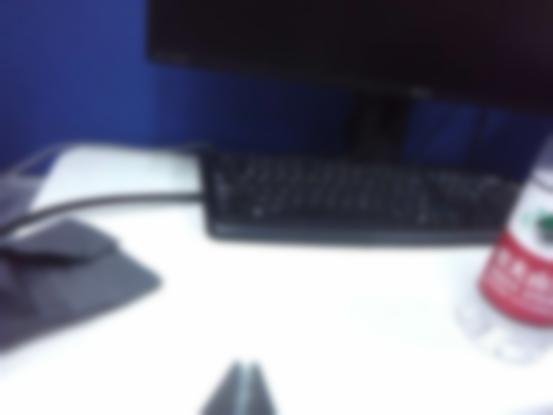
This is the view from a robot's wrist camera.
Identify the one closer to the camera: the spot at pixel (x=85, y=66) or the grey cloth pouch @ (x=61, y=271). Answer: grey cloth pouch @ (x=61, y=271)
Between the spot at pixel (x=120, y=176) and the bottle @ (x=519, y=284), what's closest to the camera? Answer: bottle @ (x=519, y=284)
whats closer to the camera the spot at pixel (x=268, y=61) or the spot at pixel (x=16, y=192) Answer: spot at pixel (x=268, y=61)
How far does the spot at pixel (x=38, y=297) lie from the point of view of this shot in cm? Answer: 23.8
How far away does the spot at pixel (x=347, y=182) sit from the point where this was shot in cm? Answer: 44.8
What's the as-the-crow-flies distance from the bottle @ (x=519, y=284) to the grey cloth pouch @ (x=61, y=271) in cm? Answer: 30.3
